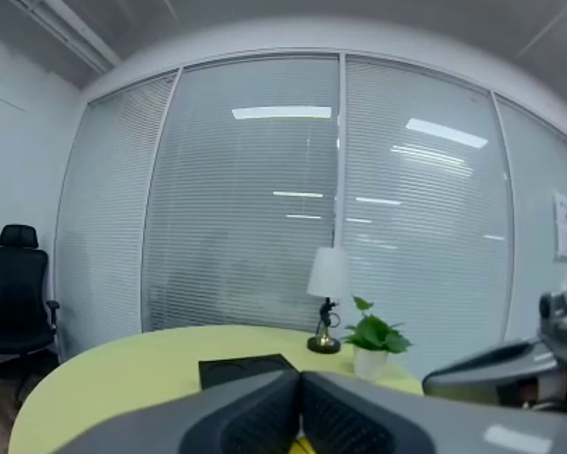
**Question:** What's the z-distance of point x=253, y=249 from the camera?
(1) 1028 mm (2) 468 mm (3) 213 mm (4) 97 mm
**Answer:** 1

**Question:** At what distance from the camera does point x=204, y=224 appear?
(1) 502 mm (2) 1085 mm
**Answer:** 2

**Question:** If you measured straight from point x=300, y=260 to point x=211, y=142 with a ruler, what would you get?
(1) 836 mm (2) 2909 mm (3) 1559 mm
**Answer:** 1

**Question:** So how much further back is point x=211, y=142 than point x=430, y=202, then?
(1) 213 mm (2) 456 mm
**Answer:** 1

